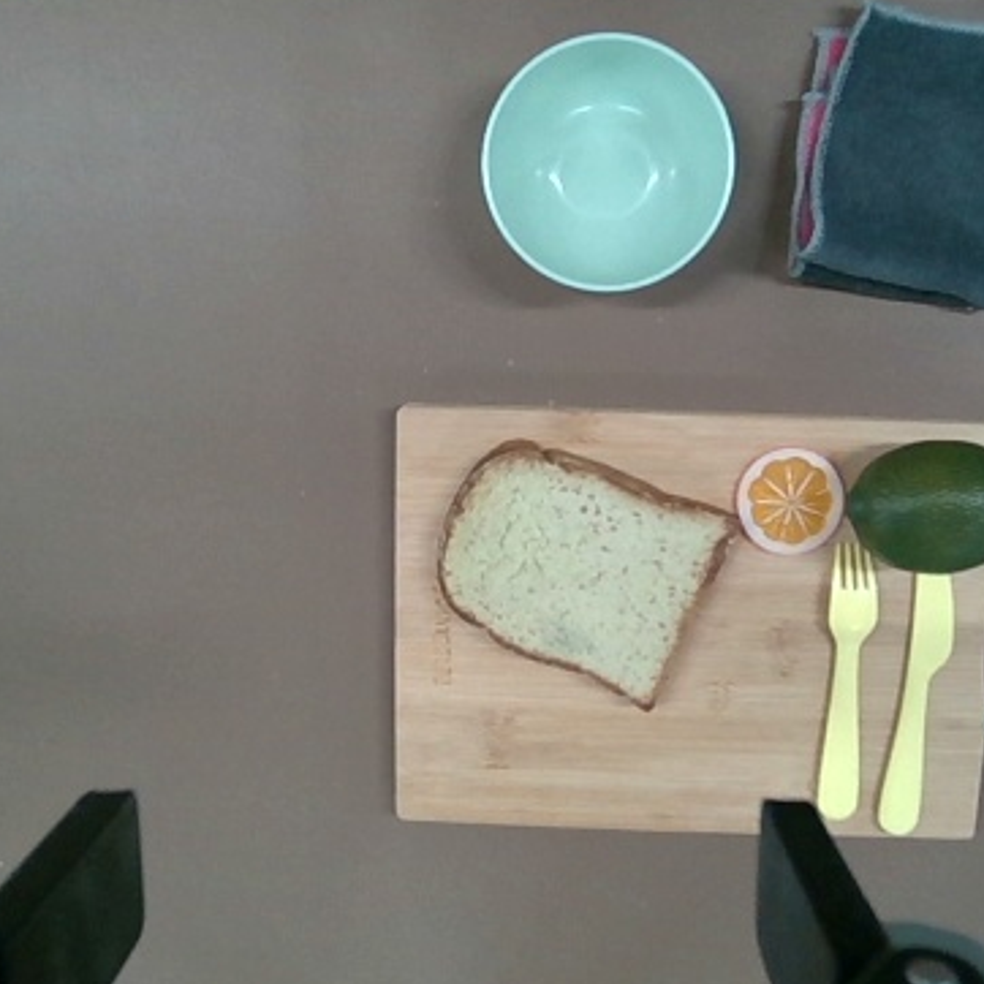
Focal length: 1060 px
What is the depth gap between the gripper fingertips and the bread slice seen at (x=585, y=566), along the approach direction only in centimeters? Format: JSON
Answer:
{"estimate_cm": 40.0}
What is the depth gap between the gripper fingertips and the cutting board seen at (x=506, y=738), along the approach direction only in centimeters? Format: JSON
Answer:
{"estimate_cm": 41.2}
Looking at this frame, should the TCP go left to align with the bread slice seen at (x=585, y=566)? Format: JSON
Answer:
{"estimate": false}
